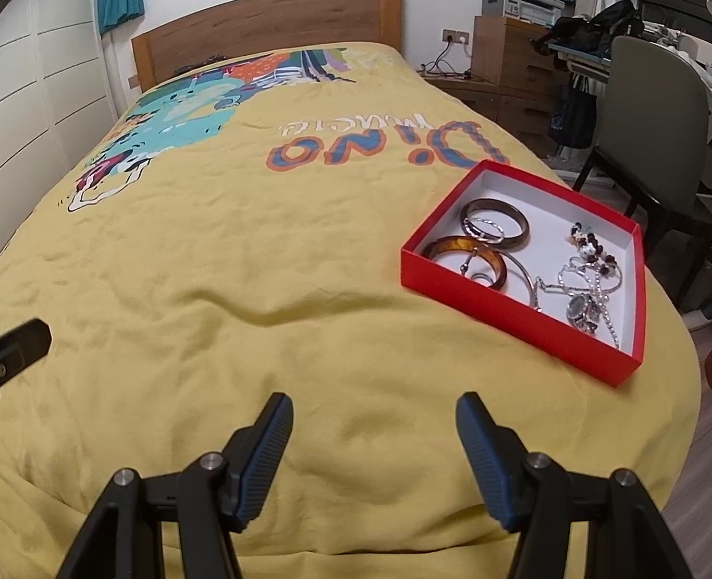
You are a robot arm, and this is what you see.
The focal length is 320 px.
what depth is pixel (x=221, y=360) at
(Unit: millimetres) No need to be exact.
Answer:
216mm
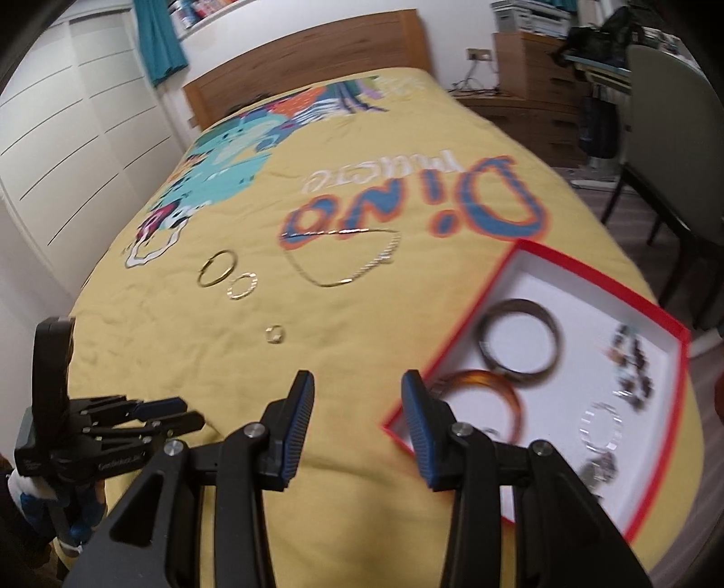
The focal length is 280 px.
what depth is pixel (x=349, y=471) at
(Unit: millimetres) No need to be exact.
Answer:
170mm
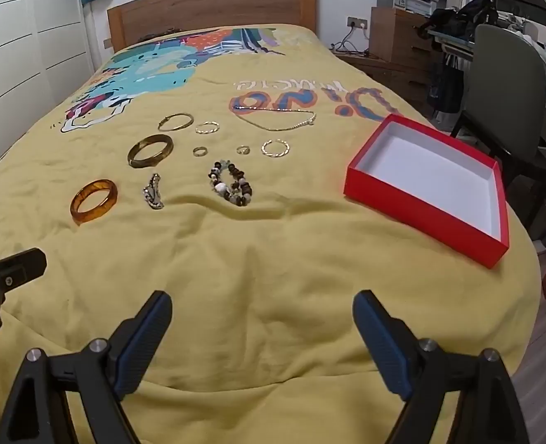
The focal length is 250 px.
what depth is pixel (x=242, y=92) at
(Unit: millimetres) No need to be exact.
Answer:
511mm
